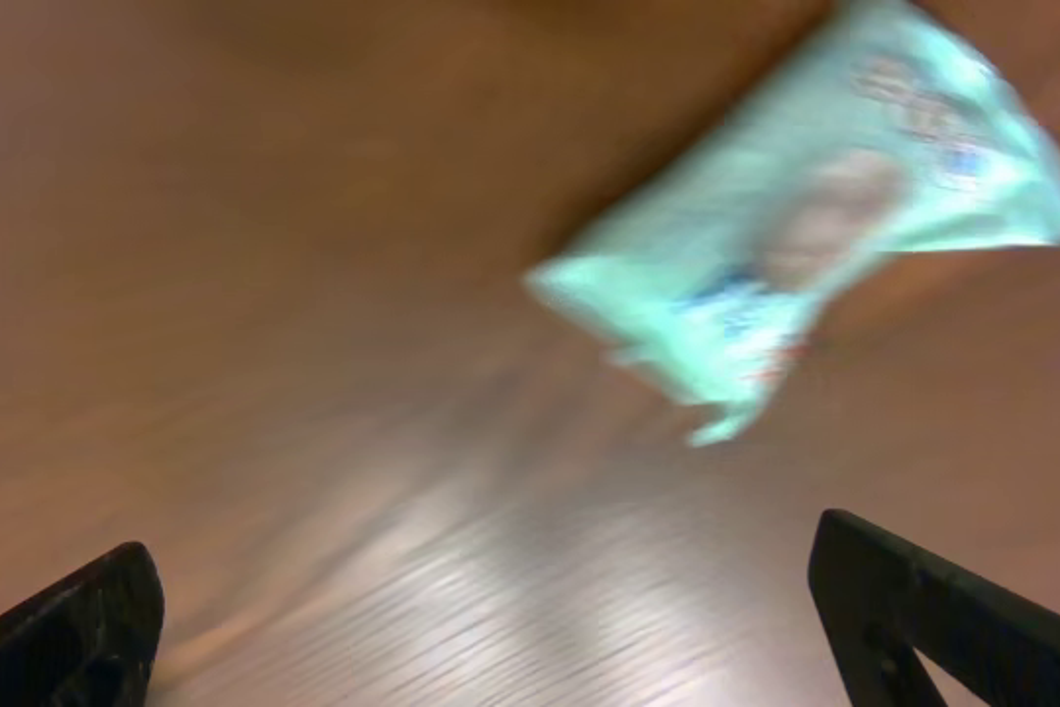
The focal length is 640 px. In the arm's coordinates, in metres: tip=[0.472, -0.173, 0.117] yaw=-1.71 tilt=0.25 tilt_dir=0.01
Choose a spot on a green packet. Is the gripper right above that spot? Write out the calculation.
Green packet: pixel (880, 158)
Spot straight below the gripper: (483, 387)
Offset right in the picture ≈ 0.116 m
Offset up in the picture ≈ 0.074 m
Picture right, in the arm's axes = (cos(yaw), sin(yaw)) = (cos(-1.71), sin(-1.71)) = (-0.139, -0.990)
Picture up, in the arm's axes = (-sin(yaw), cos(yaw)) = (0.990, -0.139)
Move = offset right × picture right + offset up × picture up = 0.116 × (-0.139, -0.990) + 0.074 × (0.990, -0.139) = (0.057, -0.125) m
New position = tip + move = (0.472, -0.173) + (0.057, -0.125) = (0.529, -0.298) m
Distance to move = √(0.057² + (-0.125)²) = 0.137 m
Lined up (within 0.02 m)? 0.137 ≥ 0.02, so no
